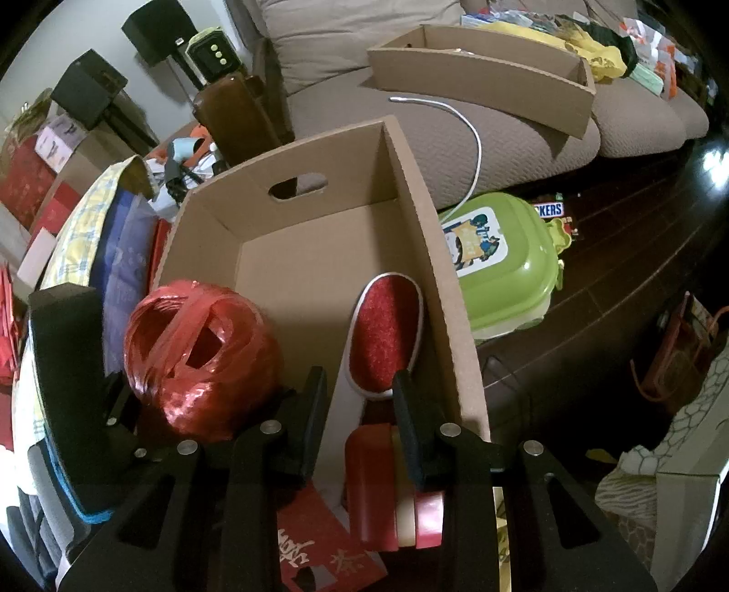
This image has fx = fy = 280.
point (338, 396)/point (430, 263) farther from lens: Point (338, 396).
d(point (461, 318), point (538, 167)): 40.7 centimetres.
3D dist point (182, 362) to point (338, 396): 12.2 centimetres.
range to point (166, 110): 67.9 centimetres.
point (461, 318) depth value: 12.7 centimetres.
